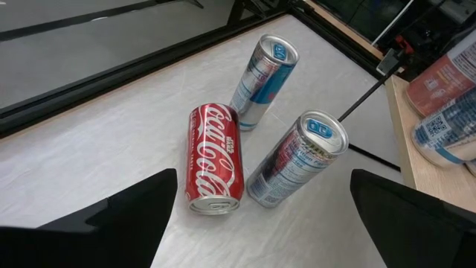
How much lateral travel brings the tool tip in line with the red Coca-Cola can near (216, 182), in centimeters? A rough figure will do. 3 centimeters to the left.
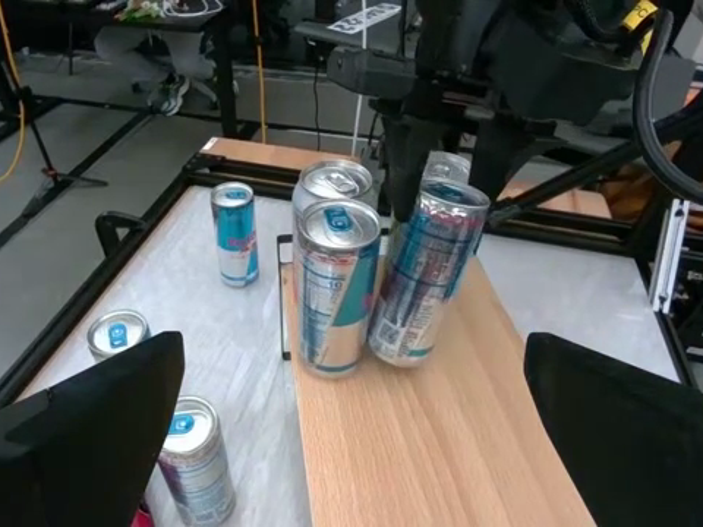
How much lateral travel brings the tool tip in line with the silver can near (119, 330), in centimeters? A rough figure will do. 18 centimeters to the left.
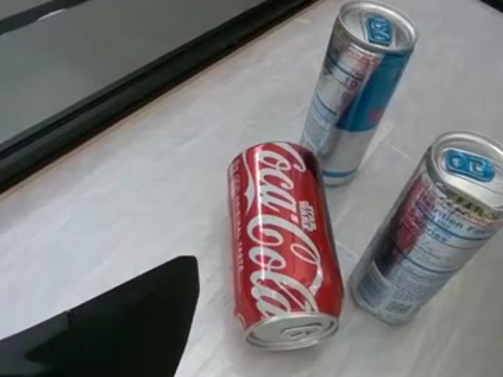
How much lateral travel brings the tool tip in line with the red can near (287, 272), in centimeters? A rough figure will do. 3 centimeters to the left.
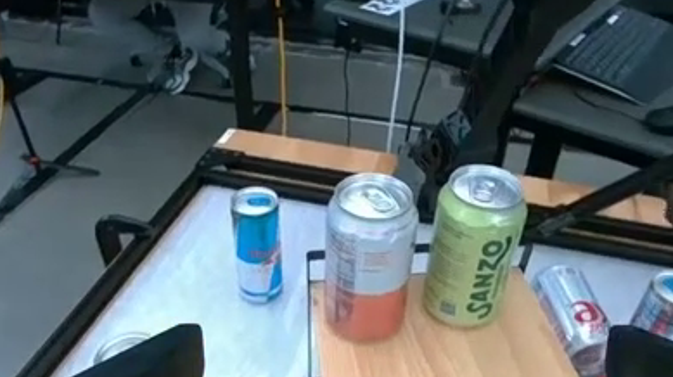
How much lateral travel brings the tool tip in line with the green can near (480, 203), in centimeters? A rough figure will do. 8 centimeters to the right.
